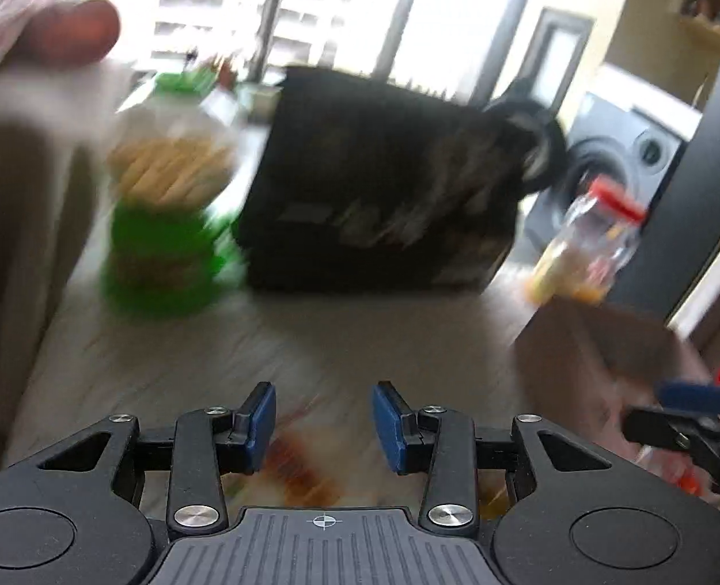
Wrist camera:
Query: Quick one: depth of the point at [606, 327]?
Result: 13.2 inches
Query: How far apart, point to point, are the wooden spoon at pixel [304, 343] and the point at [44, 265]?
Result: no wooden spoon in this image
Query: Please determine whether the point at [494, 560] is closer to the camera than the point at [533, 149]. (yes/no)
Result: yes
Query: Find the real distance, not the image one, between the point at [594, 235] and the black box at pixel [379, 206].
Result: 8.8 inches
